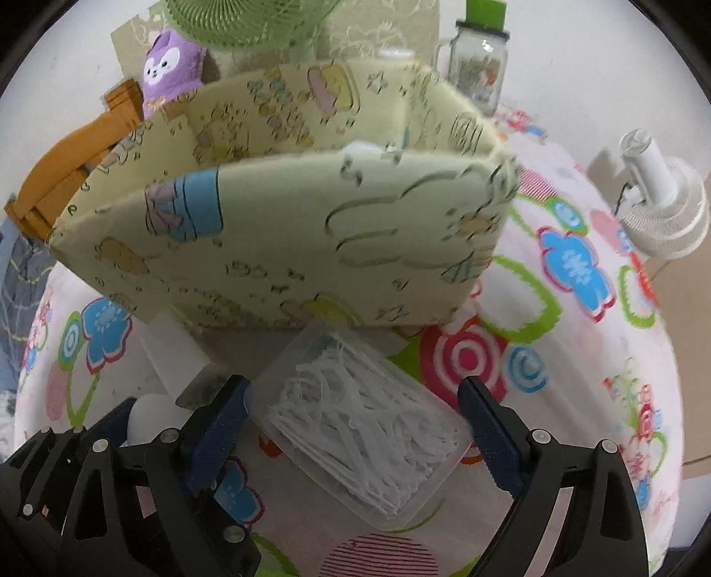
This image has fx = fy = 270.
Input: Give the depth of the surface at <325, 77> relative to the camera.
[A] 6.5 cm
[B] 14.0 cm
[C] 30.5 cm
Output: B
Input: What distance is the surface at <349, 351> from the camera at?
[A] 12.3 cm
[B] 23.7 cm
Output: A
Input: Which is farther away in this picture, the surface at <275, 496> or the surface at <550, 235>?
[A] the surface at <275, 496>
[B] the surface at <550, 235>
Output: B
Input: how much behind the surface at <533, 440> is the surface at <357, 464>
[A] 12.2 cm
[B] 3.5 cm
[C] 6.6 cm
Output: B
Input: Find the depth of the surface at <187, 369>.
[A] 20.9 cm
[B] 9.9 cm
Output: B
